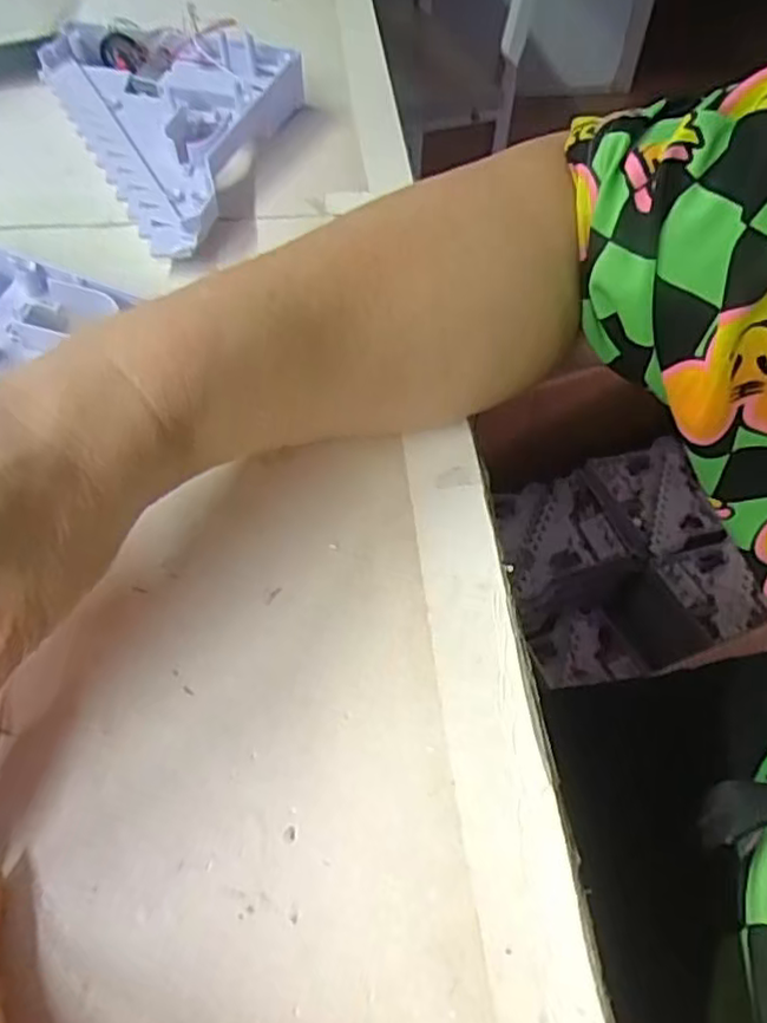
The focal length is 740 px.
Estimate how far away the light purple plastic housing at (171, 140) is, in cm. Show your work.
Edges: (40, 76), (303, 76)
Real span ≈ 13.5 cm
Span in pixels = 303 − 40 = 263 px
Depth = focal length × real span ÷ span in pixels = 740 × 13.5 ÷ 263 = 38.0 cm
